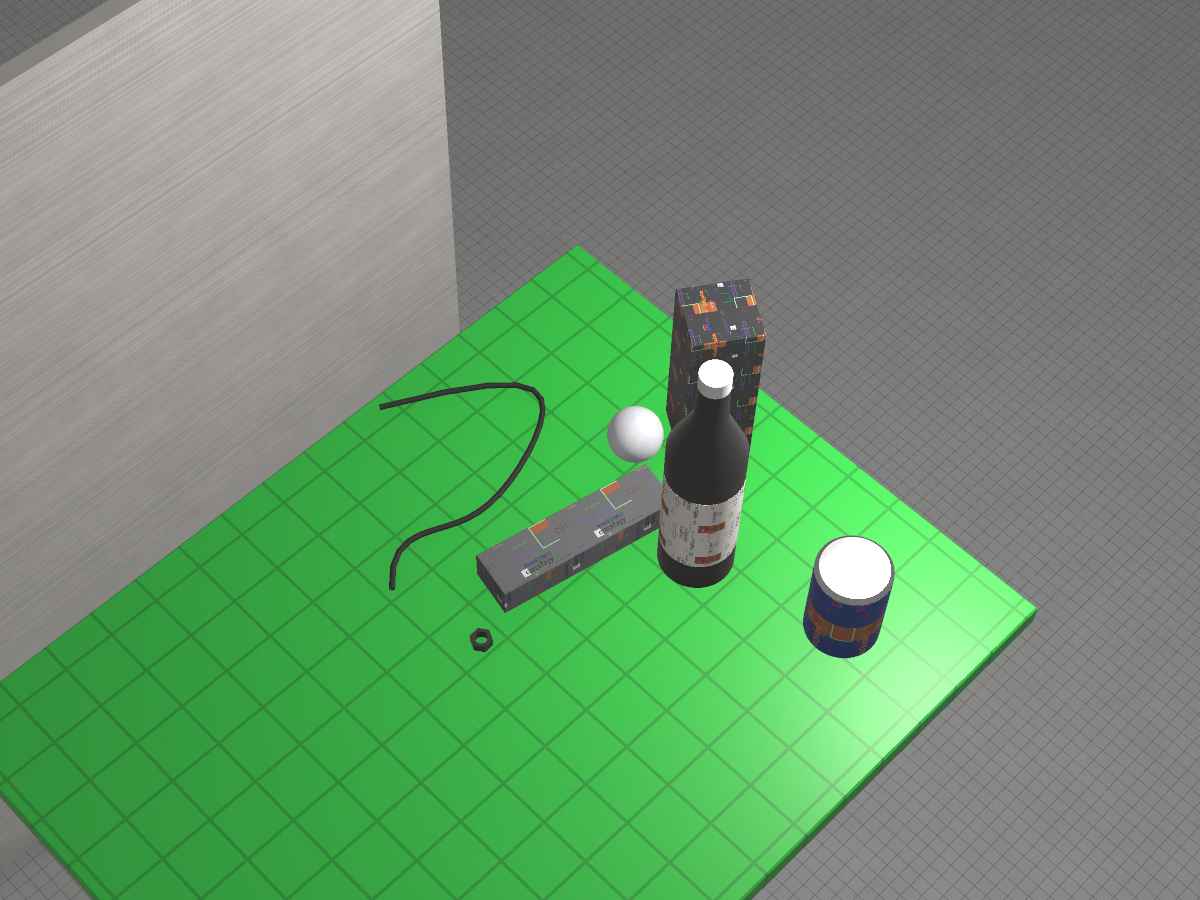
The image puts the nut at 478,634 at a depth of 1.94 m.
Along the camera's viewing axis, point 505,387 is 2.10 m out.
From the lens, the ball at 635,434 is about 2.02 m away.
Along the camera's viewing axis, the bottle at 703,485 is 1.83 m out.
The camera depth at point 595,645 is 1.94 m.
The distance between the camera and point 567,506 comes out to 1.99 m.
